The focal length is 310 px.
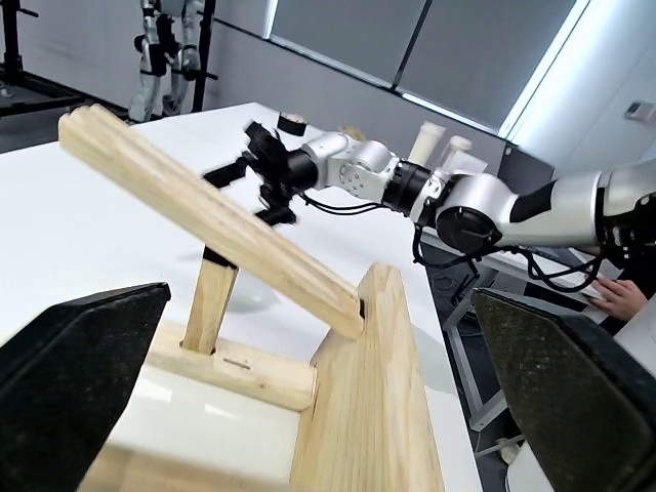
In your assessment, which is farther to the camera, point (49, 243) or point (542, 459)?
point (49, 243)

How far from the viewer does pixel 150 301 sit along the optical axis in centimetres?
8.5

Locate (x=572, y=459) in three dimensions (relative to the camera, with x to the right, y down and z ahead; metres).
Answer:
(0.046, 0.036, 0.058)

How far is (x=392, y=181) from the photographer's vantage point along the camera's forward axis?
37.7 cm

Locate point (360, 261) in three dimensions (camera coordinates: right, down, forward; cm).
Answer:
(5.9, -1.1, 56.3)

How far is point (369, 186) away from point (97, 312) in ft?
1.151

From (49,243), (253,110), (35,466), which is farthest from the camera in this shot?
(253,110)

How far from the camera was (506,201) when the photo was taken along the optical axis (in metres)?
0.341

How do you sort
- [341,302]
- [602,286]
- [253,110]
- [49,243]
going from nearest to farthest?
[341,302] → [49,243] → [602,286] → [253,110]

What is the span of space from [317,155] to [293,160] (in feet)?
0.096

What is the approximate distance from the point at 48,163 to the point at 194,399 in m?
0.448

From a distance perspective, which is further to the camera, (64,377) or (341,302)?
(341,302)

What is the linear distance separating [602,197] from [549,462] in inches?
12.15

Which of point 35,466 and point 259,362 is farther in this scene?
point 259,362

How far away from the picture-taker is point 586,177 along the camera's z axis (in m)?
0.291

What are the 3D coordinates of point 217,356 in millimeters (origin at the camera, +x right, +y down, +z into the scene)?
(-100, 80, 284)

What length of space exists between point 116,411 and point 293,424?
22.6 cm

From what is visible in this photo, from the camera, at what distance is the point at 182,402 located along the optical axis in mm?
261

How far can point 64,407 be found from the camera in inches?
2.41

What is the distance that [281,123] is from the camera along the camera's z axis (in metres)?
1.087

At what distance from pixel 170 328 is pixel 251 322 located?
87mm

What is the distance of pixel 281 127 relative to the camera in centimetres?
109.3

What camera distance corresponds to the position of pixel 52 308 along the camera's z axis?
65 millimetres
